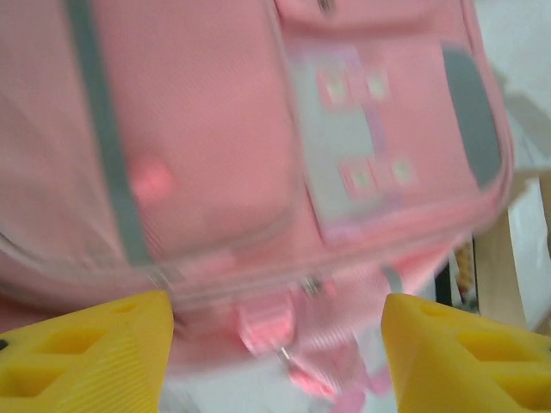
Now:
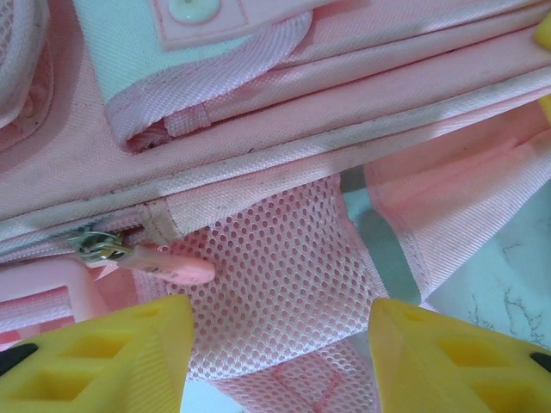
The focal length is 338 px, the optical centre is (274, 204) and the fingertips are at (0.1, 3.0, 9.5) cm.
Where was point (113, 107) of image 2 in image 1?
[333, 224]
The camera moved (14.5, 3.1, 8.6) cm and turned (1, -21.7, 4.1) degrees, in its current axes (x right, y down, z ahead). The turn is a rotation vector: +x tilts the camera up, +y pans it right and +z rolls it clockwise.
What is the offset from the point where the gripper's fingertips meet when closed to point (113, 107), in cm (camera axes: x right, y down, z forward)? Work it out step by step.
Match in image 1: (333, 224)
Lens distortion: small
Without the rotation = (333, 224) rotated by (-1, 21.7, -4.1) degrees = (484, 224)
Disparity in x = 484 - 113 = 371 px
Pixels from centre = 484 - 274 = 210 px
Depth = (focal length · move right - pixels from centre · move ahead) / disparity = (338 · 14.5 - 210 · 8.6) / 371 = (4901 - 1806) / 371 = 3095 / 371 = 8.3 cm
Right of the camera = (x - centre x) · depth / focal length = (113 - 274) · 8.3 / 338 = -4.0 cm
Down from the camera = (y - centre y) · depth / focal length = (107 - 204) · 8.3 / 338 = -2.4 cm
From the fingertips = (right, down, depth) - fingertips = (-4.0, -2.4, 8.3) - (0.1, 3.0, 9.5) = (-4.1, -5.4, -1.2) cm
Is that point where the fingertips would close? no
